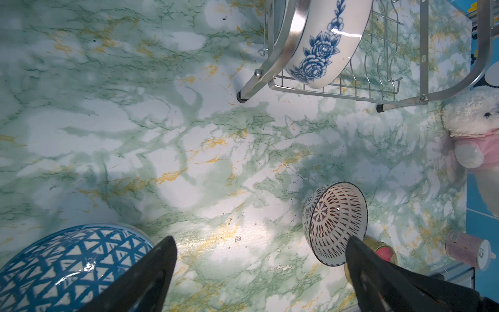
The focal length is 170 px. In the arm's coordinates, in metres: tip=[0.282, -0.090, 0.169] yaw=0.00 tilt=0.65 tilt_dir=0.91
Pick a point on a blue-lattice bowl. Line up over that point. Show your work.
Blue-lattice bowl: pixel (59, 273)
Where the gripper would land: (209, 189)
Error right in the picture ≈ -0.142 m
Error up in the picture ≈ -0.061 m
Picture right, in the arm's axes = (cos(yaw), sin(yaw)) = (cos(0.00), sin(0.00)) = (1.000, 0.000)
Picture up, in the arm's axes = (-sin(yaw), cos(yaw)) = (0.000, 1.000)
Move = error right × picture right + error up × picture up = -0.142 × (1.000, 0.000) + (-0.061) × (0.000, 1.000) = (-0.142, -0.061) m
Goal = tip + move = (0.282, -0.090) + (-0.142, -0.061) = (0.140, -0.151) m
Distance to move = √((-0.142)² + (-0.061)²) = 0.155 m
Lined up before the move (within 0.02 m)? 0.155 ≥ 0.02, so no
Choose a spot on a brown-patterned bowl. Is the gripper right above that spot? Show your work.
Brown-patterned bowl: pixel (335, 208)
Where the gripper would land: (209, 189)
Error right in the picture ≈ 0.213 m
Error up in the picture ≈ -0.046 m
Picture right, in the arm's axes = (cos(yaw), sin(yaw)) = (cos(0.00), sin(0.00)) = (1.000, 0.000)
Picture up, in the arm's axes = (-sin(yaw), cos(yaw)) = (0.000, 1.000)
Move = error right × picture right + error up × picture up = 0.213 × (1.000, 0.000) + (-0.046) × (0.000, 1.000) = (0.213, -0.046) m
Goal = tip + move = (0.282, -0.090) + (0.213, -0.046) = (0.495, -0.136) m
Distance to move = √(0.213² + (-0.046)²) = 0.218 m
Lined up (within 0.02 m)? 0.218 ≥ 0.02, so no
